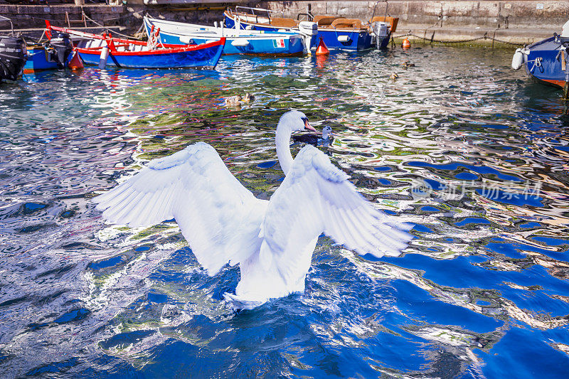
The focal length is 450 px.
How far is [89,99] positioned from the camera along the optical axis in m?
12.9

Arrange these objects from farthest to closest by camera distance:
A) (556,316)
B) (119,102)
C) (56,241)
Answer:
1. (119,102)
2. (56,241)
3. (556,316)

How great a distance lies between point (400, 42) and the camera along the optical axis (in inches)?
889

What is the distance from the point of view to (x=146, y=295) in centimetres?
405

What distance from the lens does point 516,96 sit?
1139 cm

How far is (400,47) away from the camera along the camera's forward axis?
858 inches

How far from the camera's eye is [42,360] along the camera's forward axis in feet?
10.8

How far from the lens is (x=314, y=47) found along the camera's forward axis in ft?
67.9

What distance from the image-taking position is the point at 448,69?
51.0 ft

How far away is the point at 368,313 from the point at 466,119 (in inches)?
274

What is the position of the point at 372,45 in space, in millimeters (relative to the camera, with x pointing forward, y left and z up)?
(21516, -4196, 6864)

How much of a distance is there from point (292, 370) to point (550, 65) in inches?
455

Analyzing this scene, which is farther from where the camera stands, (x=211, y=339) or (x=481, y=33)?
(x=481, y=33)

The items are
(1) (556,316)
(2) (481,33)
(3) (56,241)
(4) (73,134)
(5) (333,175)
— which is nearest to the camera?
(5) (333,175)

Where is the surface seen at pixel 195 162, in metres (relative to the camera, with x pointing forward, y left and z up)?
(3.59, 0.71, 0.22)

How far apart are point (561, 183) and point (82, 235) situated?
6.19 m

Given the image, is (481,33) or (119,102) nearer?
(119,102)

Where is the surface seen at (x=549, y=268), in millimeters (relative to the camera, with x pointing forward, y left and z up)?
(4254, -2502, -746)

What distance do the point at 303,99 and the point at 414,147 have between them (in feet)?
15.1

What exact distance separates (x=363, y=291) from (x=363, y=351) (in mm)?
782

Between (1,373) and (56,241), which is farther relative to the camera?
(56,241)

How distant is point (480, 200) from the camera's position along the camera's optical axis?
5781mm

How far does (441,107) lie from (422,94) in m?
1.53
